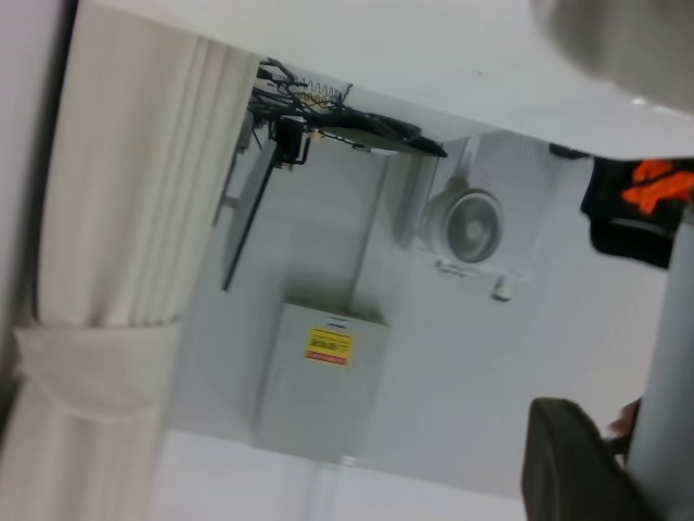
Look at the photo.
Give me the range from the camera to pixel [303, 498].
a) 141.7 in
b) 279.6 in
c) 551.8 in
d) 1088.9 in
a
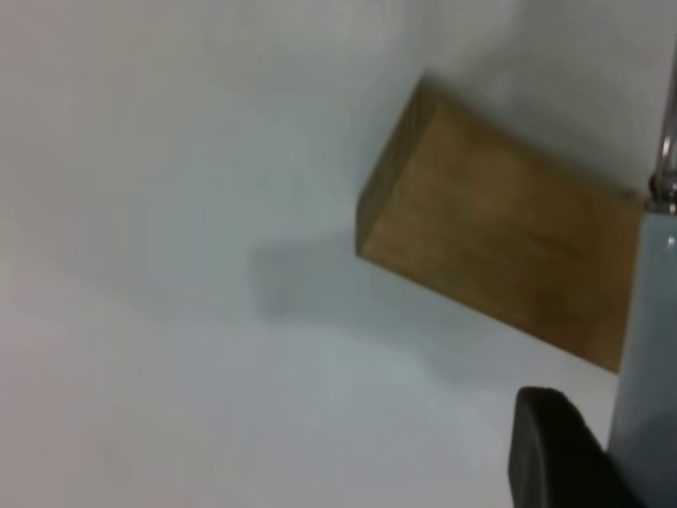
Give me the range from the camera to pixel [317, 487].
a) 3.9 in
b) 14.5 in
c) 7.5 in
c
